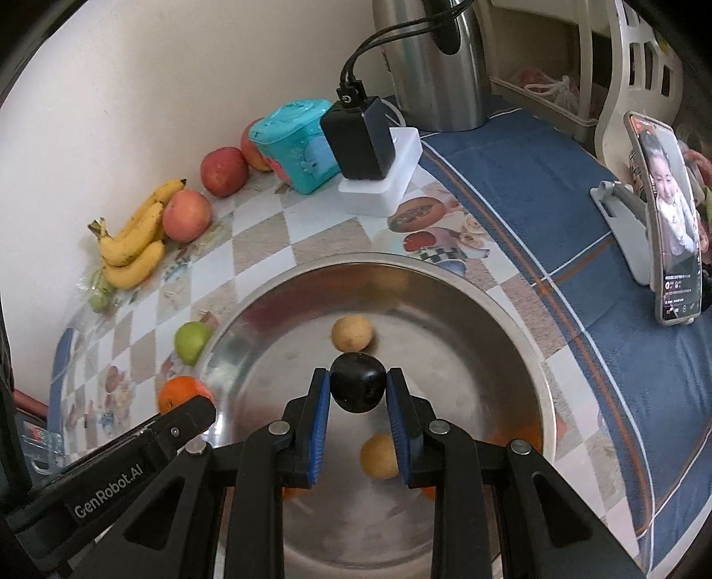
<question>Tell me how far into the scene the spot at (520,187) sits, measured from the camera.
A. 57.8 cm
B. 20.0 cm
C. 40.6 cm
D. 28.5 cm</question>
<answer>B.</answer>
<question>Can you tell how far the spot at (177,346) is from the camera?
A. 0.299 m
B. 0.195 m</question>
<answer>B.</answer>
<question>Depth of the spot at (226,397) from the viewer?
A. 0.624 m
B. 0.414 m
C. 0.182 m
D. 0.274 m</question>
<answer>C.</answer>
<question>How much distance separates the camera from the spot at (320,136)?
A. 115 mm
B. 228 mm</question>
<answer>B.</answer>
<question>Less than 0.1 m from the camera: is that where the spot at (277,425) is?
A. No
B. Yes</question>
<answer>B.</answer>
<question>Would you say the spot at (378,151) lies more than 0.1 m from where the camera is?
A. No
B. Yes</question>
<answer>B.</answer>
